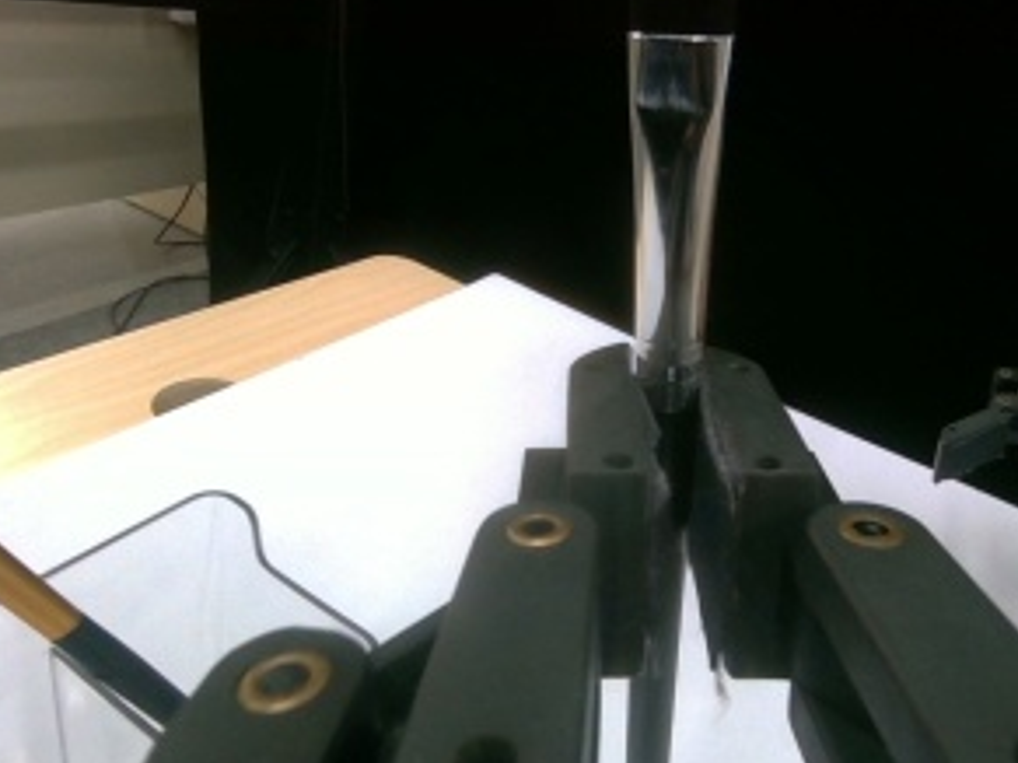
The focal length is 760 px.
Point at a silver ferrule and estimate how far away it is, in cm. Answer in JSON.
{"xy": [676, 61], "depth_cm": 7.3}
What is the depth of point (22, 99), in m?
1.30
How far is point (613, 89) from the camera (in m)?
1.14
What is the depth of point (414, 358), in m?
0.46
